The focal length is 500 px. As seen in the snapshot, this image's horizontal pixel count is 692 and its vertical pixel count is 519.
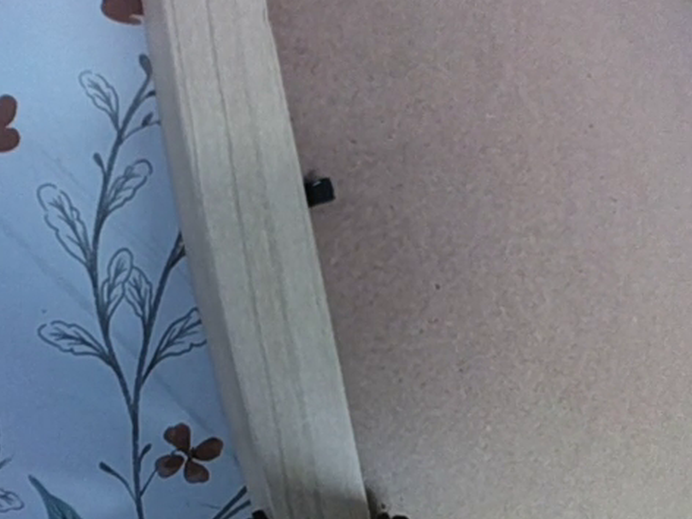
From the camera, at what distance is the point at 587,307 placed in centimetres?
13.1

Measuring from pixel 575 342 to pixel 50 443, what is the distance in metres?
0.132

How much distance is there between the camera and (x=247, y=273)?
8.3 cm

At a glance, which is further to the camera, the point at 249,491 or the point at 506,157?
the point at 506,157

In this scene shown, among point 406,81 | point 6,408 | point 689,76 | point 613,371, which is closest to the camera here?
point 6,408

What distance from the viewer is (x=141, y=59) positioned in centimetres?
9.2

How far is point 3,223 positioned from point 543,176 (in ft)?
0.415

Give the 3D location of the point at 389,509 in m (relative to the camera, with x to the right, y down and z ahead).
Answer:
(0.010, 0.058, 0.105)

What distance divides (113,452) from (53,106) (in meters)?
0.071

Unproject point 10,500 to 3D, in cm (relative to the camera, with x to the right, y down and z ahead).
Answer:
(-6.9, 4.9, 7.8)

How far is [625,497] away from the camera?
14.5 cm

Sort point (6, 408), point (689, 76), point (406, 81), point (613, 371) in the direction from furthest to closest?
point (689, 76), point (613, 371), point (406, 81), point (6, 408)

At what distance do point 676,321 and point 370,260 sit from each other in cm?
12.6

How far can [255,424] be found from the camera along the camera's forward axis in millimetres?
82

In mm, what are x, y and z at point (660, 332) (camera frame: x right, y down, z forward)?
(108, 23, 148)

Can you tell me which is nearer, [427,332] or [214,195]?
[214,195]

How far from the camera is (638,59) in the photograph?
14.6 cm

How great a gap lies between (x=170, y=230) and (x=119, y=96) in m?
0.030

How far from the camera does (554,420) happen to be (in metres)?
0.126

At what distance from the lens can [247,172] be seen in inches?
3.24

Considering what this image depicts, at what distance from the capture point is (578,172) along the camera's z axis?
0.130 m

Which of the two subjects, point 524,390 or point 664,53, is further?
point 664,53

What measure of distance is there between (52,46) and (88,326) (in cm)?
5.8
